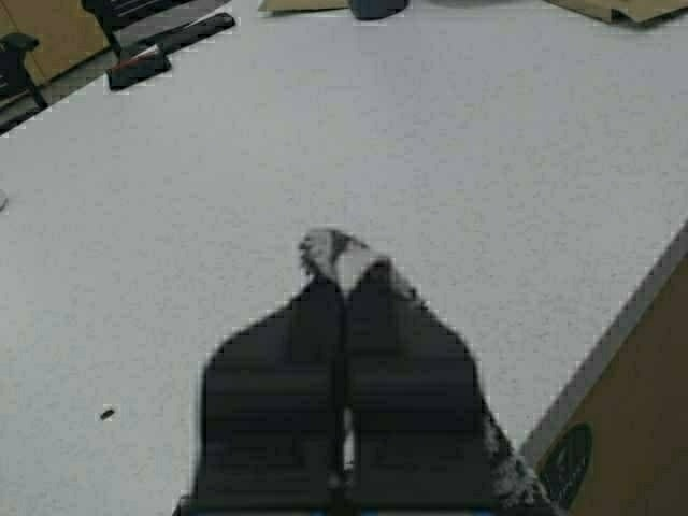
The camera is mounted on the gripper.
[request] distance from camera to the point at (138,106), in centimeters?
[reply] 90.9 cm
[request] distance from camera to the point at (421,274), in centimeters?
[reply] 50.3 cm
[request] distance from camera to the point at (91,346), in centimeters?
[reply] 53.7 cm
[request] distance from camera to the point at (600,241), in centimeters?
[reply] 48.1 cm
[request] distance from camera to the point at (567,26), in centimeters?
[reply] 76.5 cm
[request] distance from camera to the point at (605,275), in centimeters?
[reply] 45.5 cm
